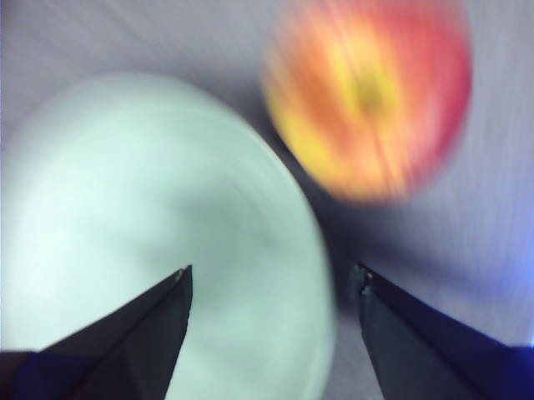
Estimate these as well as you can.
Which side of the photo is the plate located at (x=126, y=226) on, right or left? left
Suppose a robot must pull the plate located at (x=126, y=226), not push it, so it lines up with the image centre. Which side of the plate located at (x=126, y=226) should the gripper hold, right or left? right
